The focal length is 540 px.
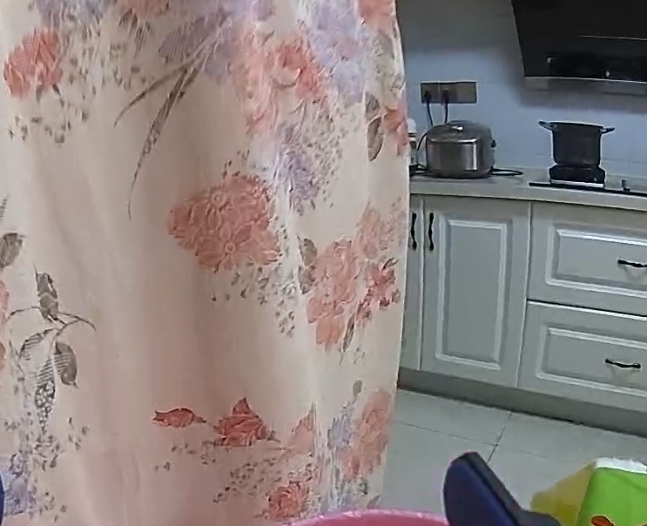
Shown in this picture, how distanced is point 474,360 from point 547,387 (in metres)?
0.289

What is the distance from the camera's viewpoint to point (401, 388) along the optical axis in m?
2.058

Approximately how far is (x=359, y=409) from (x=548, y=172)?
1.642 m

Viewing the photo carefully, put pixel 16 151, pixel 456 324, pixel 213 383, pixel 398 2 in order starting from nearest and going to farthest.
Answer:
1. pixel 16 151
2. pixel 213 383
3. pixel 456 324
4. pixel 398 2

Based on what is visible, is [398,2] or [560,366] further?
[398,2]

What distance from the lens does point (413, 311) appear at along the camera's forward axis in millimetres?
1946

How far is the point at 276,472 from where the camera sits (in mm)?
420

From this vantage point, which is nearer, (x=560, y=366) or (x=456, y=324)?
(x=560, y=366)

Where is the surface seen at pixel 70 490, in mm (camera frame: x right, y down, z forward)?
(-154, 142, 285)

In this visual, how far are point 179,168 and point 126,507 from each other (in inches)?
9.67

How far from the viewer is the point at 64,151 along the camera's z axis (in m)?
0.282

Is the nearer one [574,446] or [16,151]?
[16,151]

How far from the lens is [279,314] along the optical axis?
0.401 metres

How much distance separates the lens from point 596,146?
171.0 centimetres

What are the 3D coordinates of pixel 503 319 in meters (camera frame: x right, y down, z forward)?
(0.625, 0.179, 1.773)

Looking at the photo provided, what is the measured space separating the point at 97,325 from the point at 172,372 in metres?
0.075

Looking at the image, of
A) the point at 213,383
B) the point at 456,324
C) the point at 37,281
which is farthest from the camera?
the point at 456,324

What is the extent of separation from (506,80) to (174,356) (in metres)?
2.113

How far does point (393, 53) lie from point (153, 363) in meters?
0.483

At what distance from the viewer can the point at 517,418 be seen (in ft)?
5.895

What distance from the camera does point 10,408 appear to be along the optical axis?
226 millimetres

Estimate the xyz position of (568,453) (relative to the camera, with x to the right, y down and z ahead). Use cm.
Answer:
(82.7, 58.9, 155.7)

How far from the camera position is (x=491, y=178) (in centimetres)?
201.4
